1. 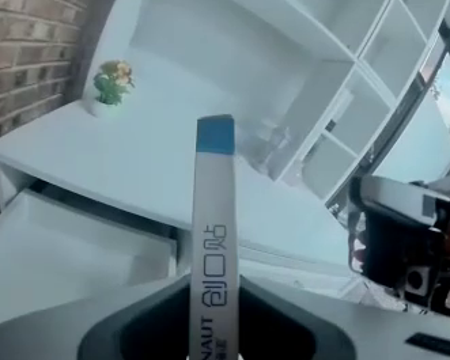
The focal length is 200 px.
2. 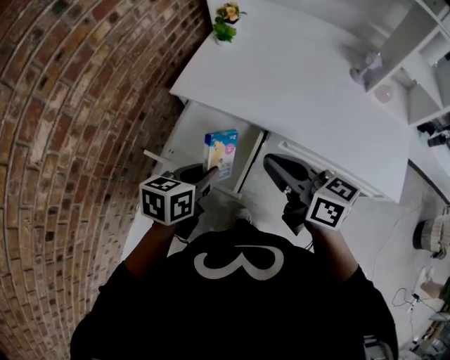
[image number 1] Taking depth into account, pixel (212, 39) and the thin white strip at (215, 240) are 85.5 cm apart.
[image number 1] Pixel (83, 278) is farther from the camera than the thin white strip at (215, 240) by 22.6 cm.
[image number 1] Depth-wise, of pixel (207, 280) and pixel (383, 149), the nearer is pixel (207, 280).
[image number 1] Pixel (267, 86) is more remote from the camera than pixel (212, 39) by 14.9 cm.
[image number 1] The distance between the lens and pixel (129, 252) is 40.8 cm.
